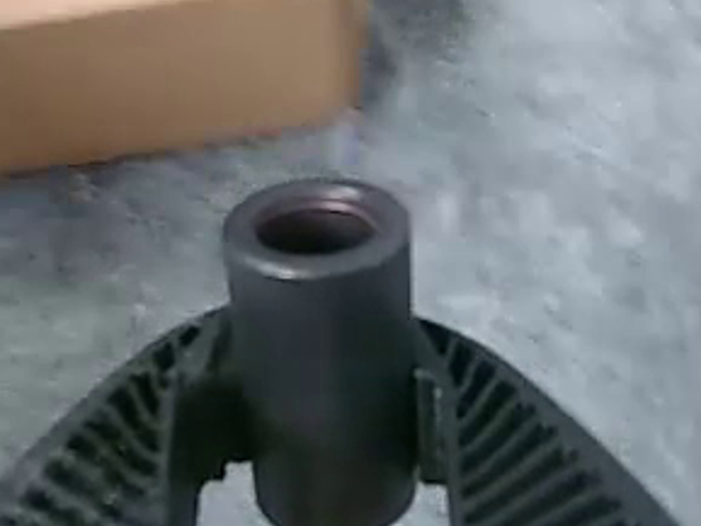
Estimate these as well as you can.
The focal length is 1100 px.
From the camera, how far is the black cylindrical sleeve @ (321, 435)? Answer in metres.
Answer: Its depth is about 0.119 m.
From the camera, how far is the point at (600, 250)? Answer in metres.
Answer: Its depth is about 0.265 m.
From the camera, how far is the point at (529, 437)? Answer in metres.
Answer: Its depth is about 0.109 m.
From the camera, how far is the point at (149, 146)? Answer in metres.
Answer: Its depth is about 0.278 m.
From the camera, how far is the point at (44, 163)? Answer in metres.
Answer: Its depth is about 0.279 m.
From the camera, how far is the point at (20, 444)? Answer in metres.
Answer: Its depth is about 0.257 m.
